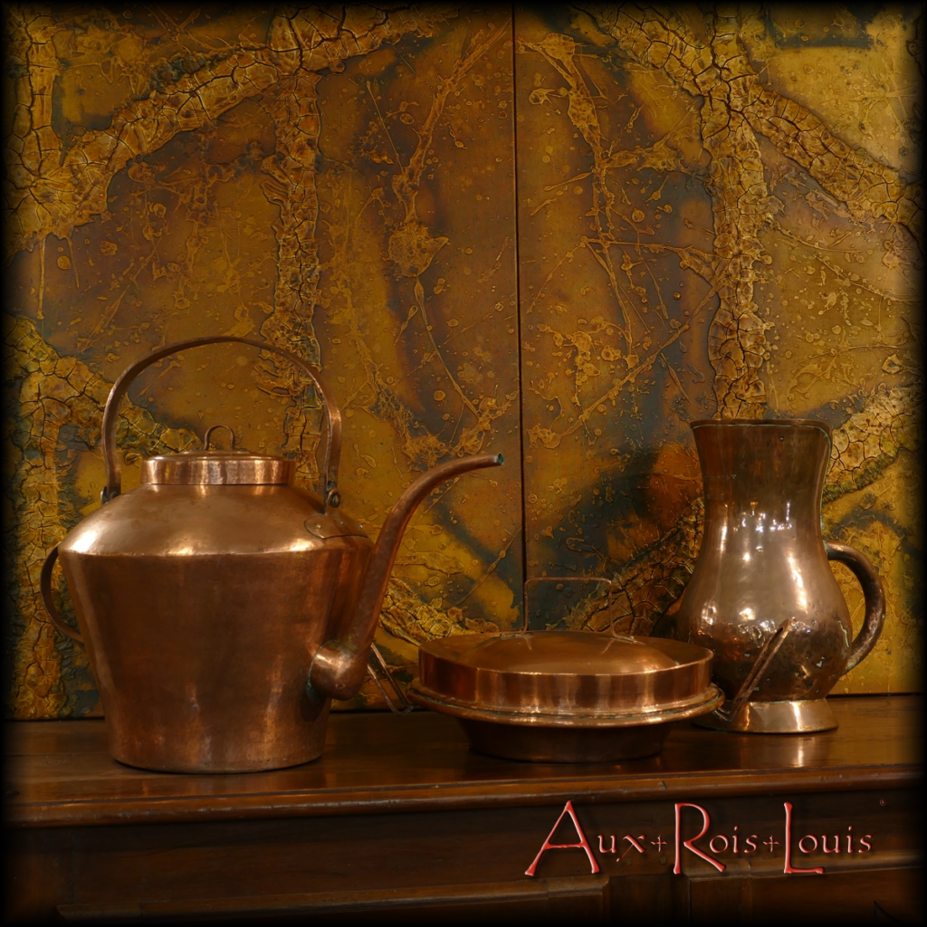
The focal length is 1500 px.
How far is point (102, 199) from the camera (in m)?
1.743
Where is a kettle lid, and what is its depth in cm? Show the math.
Location: (218, 470)
Edges: (142, 468), (294, 470)
Size in pixels = √((294 - 142)² + (470 - 468)²) = 152 px
Actual size ≈ 15.2 cm
Distance = focal length × actual size / size in pixels = 1500 × 15.2 / 152 = 150.0 cm
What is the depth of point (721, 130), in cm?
186.0
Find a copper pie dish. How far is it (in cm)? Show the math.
Location: (564, 692)
Edges: (411, 689), (722, 697)
Size in pixels = √((722 - 411)² + (697 - 689)²) = 311 px
Actual size ≈ 30.6 cm
Distance = focal length × actual size / size in pixels = 1500 × 30.6 / 311 = 147.6 cm
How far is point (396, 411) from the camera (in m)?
1.784
